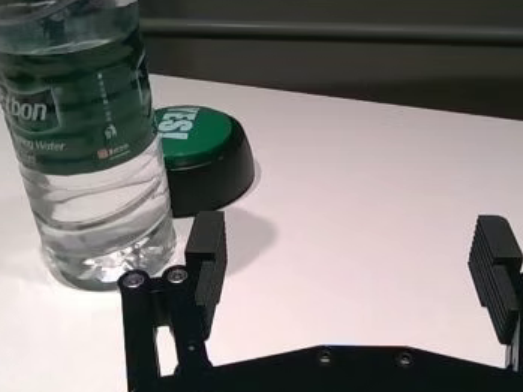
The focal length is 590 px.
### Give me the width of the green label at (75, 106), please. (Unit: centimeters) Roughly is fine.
6

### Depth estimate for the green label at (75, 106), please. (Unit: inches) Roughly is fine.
9

